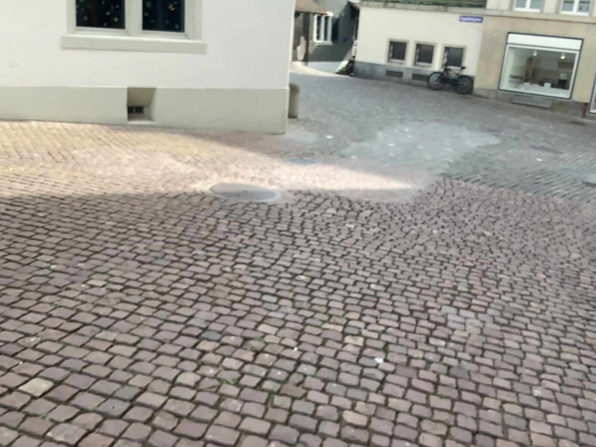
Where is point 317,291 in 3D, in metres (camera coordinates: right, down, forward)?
(0.13, 0.43, 3.90)

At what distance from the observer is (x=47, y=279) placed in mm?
3545

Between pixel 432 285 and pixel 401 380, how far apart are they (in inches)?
59.0

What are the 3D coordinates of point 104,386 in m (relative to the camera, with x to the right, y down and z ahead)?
(-0.78, 0.66, 2.51)

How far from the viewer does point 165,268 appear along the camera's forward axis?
3971 millimetres

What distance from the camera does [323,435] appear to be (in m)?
2.38

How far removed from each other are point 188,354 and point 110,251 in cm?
157

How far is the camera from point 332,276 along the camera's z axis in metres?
4.19

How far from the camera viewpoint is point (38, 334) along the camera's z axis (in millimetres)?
2882

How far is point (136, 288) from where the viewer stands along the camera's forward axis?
11.7 ft

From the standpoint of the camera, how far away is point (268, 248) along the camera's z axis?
4659 millimetres

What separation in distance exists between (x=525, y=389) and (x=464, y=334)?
1.96 feet

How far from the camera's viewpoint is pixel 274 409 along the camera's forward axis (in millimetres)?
2515

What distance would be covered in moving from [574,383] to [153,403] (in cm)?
208

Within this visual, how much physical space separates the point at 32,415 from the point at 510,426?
1922mm

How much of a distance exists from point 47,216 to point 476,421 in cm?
355

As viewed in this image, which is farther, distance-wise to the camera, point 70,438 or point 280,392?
point 280,392

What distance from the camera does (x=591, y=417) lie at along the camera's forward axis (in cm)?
278

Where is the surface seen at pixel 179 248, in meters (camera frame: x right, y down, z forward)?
(-0.84, 0.18, 4.41)
